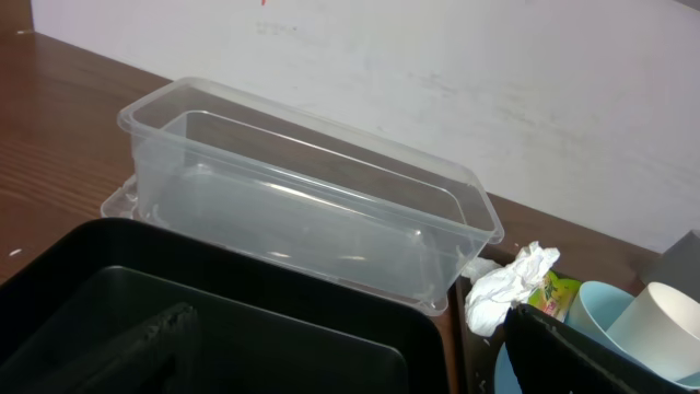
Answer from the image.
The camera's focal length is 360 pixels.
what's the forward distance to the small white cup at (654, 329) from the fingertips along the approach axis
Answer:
Roughly 15.8 cm.
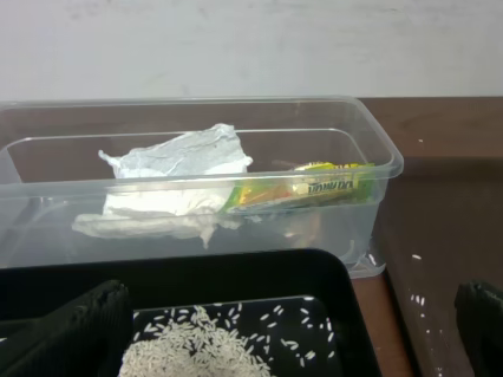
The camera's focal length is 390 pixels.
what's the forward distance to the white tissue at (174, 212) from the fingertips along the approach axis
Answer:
Roughly 16.2 cm.
